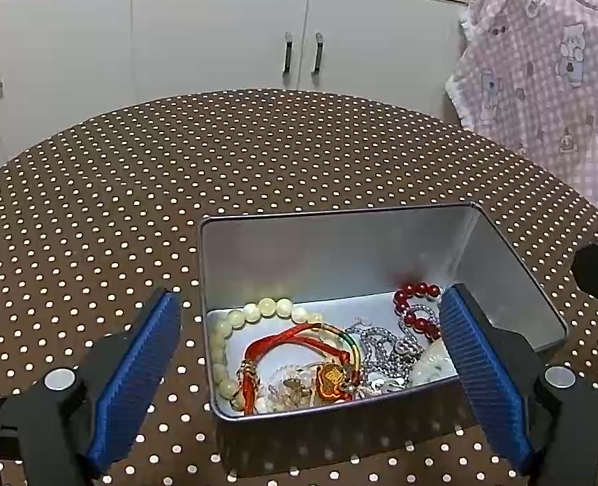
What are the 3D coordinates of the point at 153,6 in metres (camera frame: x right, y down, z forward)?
(-0.306, -0.474, 0.754)

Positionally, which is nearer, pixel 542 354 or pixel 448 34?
pixel 542 354

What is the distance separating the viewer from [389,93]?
1.007 m

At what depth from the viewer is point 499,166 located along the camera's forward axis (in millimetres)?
373

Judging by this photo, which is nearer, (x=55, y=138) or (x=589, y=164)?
(x=55, y=138)

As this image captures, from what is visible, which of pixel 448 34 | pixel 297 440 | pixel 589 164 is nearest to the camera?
pixel 297 440

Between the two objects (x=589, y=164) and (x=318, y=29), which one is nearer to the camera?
(x=589, y=164)

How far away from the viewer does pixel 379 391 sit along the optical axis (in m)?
0.199

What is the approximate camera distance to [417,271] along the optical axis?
0.781 ft

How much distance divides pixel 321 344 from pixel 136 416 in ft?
0.437

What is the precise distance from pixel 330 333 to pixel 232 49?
0.805 m

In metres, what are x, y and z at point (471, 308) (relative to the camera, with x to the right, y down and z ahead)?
(0.043, 0.017, 0.102)

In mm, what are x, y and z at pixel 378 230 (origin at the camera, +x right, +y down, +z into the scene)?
(38, -6, 207)

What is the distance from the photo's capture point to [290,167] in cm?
34.0

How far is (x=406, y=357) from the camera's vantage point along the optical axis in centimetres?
21.5

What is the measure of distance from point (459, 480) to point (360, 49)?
0.933 m

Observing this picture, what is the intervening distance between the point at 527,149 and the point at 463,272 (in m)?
0.800

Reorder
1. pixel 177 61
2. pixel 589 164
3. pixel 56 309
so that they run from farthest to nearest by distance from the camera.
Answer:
1. pixel 177 61
2. pixel 589 164
3. pixel 56 309

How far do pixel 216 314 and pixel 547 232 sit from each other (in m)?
0.260

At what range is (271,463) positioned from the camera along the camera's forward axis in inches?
6.05

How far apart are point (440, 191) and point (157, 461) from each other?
0.919 ft

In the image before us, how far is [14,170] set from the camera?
29.1 cm

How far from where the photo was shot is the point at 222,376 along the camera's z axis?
0.191 metres
